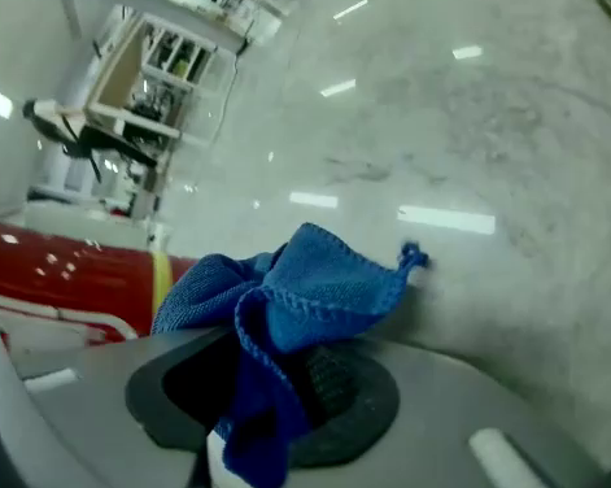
How far does the camera sit from point column 127, row 146 in centimeters?
Answer:
104
Is the camera more than 60 centimetres away from point column 136, row 74? Reply YES or NO.
Answer:
YES
Along the viewing direction, how far away is point column 129, row 64 in centimeters?
Answer:
82
What's the distance to point column 130, row 114 from the camera position in centimeters?
Answer:
79
need distance point column 130, row 114 to point column 127, row 146
Report lengths in centimeters.
Answer:
37
